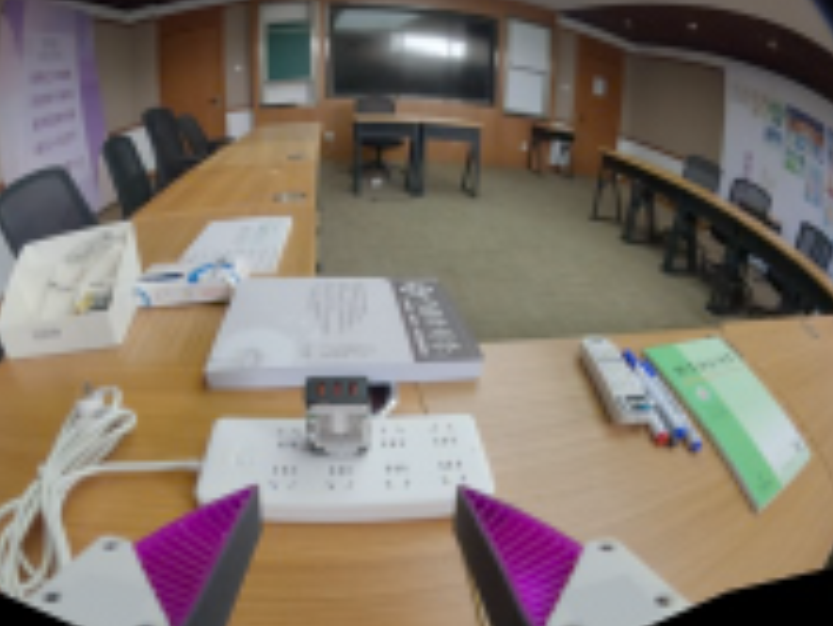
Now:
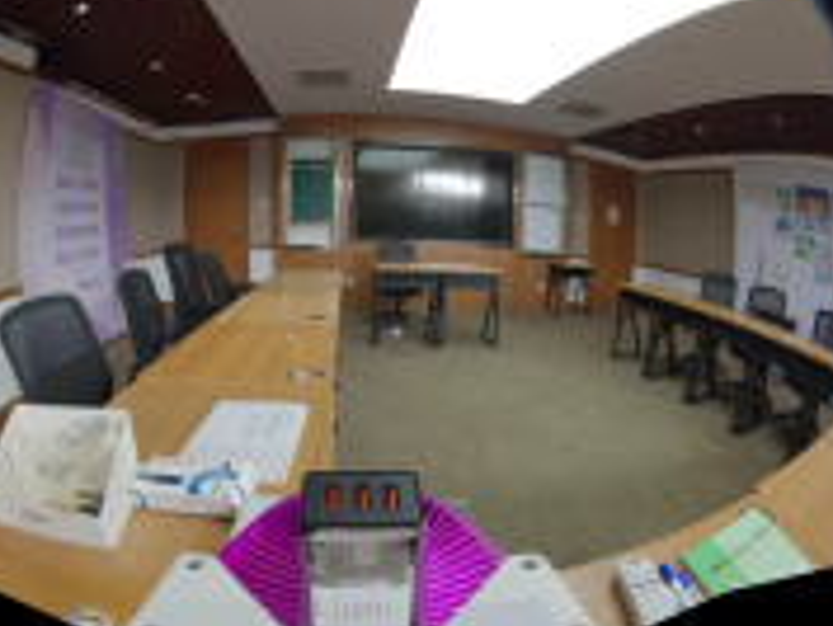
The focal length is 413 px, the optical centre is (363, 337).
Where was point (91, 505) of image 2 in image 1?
[101, 305]
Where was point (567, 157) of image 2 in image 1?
[553, 27]
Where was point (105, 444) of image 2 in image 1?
[111, 253]
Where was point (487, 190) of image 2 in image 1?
[468, 52]
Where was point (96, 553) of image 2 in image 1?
[105, 351]
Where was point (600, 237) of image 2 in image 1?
[584, 106]
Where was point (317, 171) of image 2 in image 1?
[293, 34]
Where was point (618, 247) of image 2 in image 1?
[603, 117]
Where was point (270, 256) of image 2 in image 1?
[247, 115]
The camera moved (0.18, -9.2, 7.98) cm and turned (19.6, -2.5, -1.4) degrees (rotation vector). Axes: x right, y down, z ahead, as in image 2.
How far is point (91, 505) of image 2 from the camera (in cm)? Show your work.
In image 1: (101, 305)
Lens distortion: too large to triangulate
Estimated depth ≈ 37.3 cm
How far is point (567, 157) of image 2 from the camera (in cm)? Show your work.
In image 1: (553, 27)
Lens distortion: too large to triangulate
Estimated depth ≈ 518.4 cm
